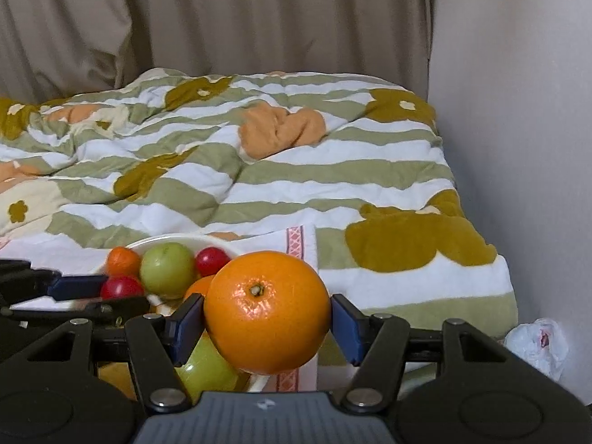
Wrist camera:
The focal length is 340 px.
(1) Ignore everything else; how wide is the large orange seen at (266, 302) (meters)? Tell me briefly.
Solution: Just about 0.049 m.
